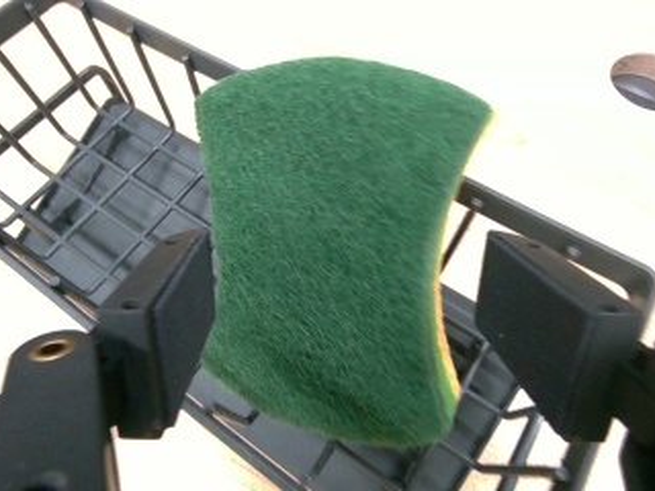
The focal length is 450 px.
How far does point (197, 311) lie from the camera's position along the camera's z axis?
85 mm

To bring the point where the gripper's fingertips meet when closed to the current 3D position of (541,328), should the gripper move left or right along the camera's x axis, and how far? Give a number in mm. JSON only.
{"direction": "right", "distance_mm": 33}

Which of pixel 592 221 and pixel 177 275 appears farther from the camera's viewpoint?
pixel 592 221

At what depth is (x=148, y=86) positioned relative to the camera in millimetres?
281

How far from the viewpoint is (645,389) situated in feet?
0.210

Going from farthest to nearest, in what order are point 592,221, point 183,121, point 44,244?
point 183,121
point 592,221
point 44,244

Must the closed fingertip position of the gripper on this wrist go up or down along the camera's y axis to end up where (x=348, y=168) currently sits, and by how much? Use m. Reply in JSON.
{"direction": "up", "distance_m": 0.025}

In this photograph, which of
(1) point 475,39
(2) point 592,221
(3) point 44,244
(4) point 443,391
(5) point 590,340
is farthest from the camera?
(1) point 475,39

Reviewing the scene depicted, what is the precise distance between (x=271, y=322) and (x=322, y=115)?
5.7 centimetres

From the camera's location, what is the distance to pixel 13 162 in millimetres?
255

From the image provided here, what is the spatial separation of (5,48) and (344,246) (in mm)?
326

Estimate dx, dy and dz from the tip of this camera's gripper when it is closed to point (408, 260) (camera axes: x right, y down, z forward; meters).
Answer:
(0.015, -0.003, -0.007)

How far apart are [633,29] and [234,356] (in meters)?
0.337

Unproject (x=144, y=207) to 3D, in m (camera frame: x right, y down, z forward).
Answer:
(-0.086, -0.018, 0.205)

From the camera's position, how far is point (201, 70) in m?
0.155

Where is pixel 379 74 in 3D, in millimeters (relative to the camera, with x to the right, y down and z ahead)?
(12, -39, 102)

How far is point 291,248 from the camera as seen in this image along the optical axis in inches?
4.55

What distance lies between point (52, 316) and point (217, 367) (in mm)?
134

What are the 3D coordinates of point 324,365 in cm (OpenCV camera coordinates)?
(-0.1, 3.2, 11.9)

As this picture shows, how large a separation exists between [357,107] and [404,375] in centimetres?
6.6

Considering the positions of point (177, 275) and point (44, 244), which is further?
point (44, 244)

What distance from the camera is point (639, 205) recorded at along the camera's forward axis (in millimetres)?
241

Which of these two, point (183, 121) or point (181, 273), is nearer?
point (181, 273)

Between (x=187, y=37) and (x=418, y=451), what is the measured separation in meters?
0.289

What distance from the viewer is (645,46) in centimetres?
29.4

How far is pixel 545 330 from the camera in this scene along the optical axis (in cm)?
7.8

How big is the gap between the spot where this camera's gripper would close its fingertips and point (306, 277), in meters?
0.011
